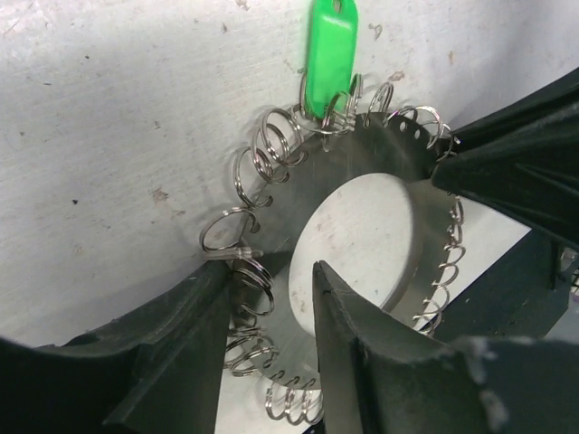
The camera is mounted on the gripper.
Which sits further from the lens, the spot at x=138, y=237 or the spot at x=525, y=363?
The spot at x=138, y=237, it's more distant.
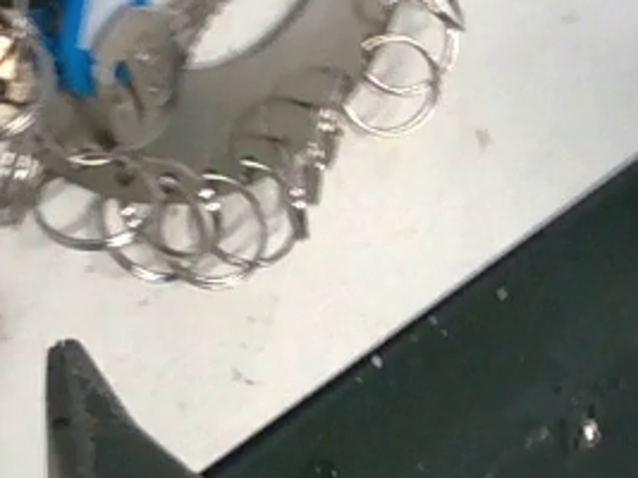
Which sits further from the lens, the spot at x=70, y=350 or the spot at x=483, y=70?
The spot at x=483, y=70, it's more distant.
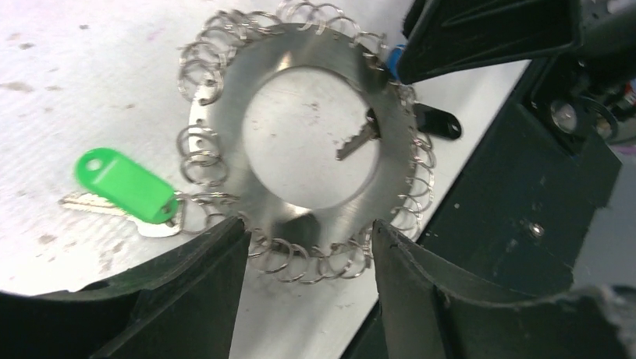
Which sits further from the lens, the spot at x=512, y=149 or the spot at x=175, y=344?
The spot at x=512, y=149, it's more distant.
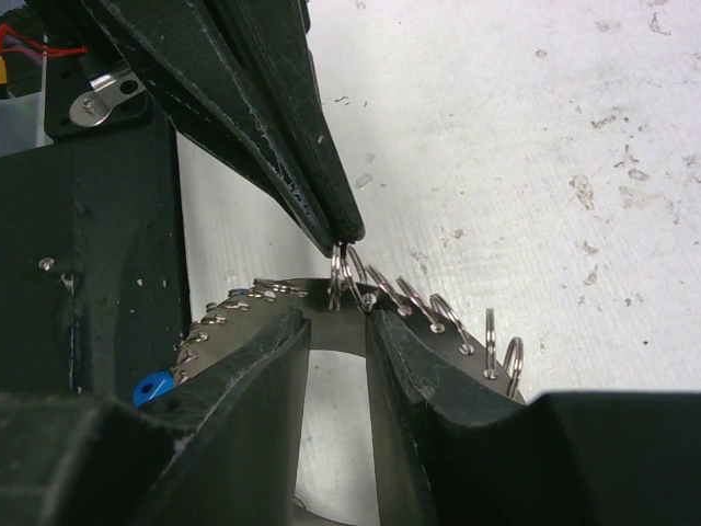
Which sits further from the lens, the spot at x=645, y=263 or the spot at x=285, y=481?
The spot at x=645, y=263, it's more distant.
